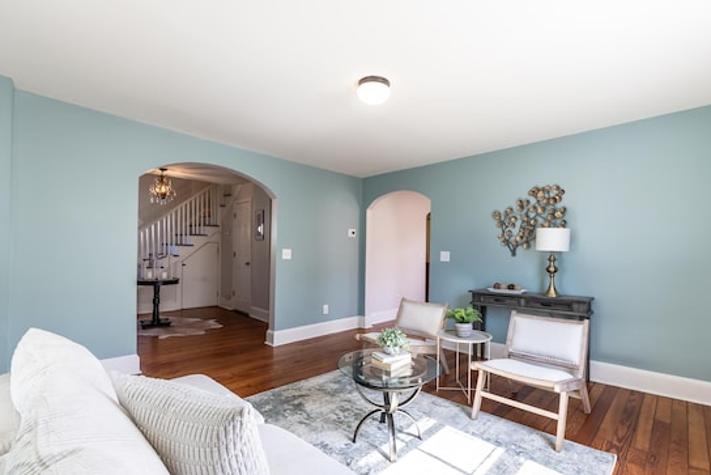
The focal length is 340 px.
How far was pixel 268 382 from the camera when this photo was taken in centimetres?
309

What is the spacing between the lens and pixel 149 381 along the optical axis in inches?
44.9

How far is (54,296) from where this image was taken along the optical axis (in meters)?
2.91

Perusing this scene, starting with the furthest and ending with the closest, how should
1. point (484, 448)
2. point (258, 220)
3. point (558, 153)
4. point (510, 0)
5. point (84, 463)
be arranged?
point (258, 220)
point (558, 153)
point (484, 448)
point (510, 0)
point (84, 463)

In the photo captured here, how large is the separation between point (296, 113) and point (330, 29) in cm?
118

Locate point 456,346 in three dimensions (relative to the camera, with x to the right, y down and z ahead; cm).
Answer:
(116, 123, 371)

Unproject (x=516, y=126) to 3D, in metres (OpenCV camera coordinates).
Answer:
(1.55, -1.06, 3.19)

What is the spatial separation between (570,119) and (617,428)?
253cm

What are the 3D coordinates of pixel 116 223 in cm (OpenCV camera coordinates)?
(-222, -13, 323)

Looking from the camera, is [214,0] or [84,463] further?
[214,0]

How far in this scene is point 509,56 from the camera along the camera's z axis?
2088 millimetres

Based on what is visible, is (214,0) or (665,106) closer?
(214,0)

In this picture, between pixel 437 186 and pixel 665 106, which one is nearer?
pixel 665 106

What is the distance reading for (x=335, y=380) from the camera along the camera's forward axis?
3133 mm

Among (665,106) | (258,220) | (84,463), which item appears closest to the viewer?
(84,463)

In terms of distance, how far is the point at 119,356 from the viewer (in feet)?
10.6

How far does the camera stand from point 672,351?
2759 mm

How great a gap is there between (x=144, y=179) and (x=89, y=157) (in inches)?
174

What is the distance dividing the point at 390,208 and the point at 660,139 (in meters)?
3.74

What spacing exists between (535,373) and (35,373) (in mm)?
2548

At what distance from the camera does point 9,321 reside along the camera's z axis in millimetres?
2694

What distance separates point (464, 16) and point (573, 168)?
7.72 feet

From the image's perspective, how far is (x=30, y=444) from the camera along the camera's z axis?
0.71 meters
